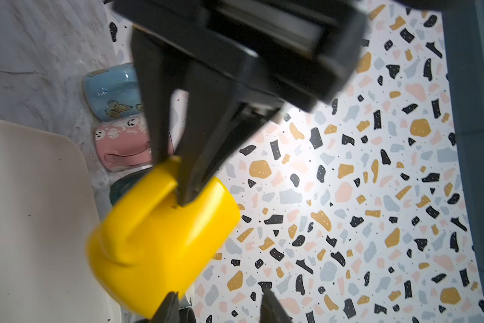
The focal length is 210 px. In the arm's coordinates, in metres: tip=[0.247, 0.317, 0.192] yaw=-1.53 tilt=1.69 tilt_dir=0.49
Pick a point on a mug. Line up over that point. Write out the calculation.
Mug: at (161, 242)
Going straight down, the gripper lands: left of the image
Gap right in the image ≈ -0.022 m (measured parallel to the ground, though from here the point appears right of the landing spot)
Gap up in the image ≈ 0.038 m
Image right, in the arm's axes = (cos(yaw), sin(yaw)) = (cos(-1.53), sin(-1.53)) = (0.041, -0.999)
Image up, in the arm's axes = (-sin(yaw), cos(yaw)) = (0.999, 0.041)
Move = gap right * image right + gap up * image up = -0.022 * (0.041, -0.999) + 0.038 * (0.999, 0.041) = (0.037, 0.024) m
Target = tip + move = (0.247, 0.317) + (0.037, 0.024) = (0.284, 0.341) m
Length of the move = sqrt(0.037^2 + 0.024^2) = 0.044 m
Lined up before the move (within 0.02 m)? 0.044 >= 0.02, so no
